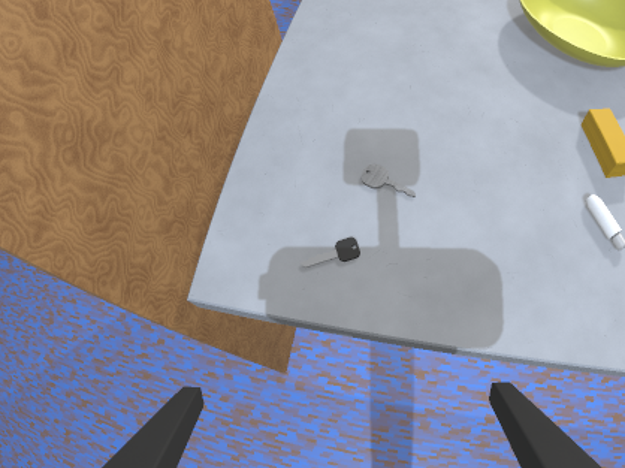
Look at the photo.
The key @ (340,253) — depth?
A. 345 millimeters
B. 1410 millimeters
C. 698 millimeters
A. 345 millimeters
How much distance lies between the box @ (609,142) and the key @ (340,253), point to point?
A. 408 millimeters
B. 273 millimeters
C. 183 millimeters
B. 273 millimeters
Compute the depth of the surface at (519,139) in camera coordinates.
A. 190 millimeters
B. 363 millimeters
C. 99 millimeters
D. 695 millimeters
B. 363 millimeters
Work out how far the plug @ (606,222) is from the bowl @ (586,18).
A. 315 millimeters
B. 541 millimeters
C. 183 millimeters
A. 315 millimeters
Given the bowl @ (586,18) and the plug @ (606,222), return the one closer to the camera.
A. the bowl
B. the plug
B. the plug
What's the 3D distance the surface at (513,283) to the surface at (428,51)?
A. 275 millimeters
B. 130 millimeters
A. 275 millimeters
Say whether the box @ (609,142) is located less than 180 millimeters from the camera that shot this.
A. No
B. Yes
A. No
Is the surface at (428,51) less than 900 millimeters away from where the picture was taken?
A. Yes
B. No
A. Yes
